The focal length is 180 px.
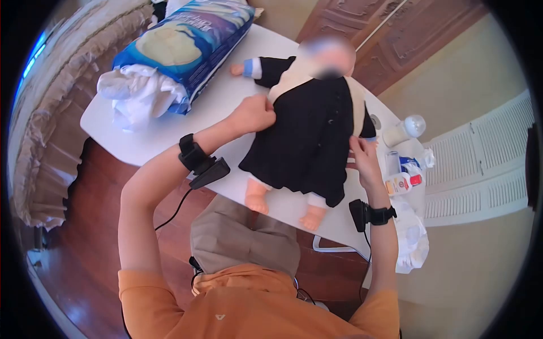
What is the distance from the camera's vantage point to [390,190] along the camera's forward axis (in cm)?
42.8

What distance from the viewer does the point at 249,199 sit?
0.986ft

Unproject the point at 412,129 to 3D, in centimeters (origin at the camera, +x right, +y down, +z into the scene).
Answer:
(42.9, -11.8, 40.1)

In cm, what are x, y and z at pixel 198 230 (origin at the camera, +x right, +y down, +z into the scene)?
(-22.8, 19.2, 47.1)

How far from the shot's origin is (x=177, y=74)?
21.8 centimetres

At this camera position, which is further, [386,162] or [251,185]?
[386,162]

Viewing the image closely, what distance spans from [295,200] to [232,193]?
122 mm

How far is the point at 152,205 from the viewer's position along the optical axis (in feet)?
0.659

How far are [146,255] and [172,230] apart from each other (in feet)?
2.703

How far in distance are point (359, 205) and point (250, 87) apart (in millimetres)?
366

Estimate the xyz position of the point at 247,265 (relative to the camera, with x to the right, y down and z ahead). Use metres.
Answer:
(-0.067, 0.250, 0.392)

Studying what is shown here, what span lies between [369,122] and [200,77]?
42.8 centimetres

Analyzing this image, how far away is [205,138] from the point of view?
23.1cm

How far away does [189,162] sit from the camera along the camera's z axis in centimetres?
23.1

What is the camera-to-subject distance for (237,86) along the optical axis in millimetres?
388

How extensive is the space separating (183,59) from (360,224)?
0.459m

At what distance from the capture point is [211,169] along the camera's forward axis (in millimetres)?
262

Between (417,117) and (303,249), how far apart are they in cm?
100.6

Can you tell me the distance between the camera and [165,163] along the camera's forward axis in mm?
217
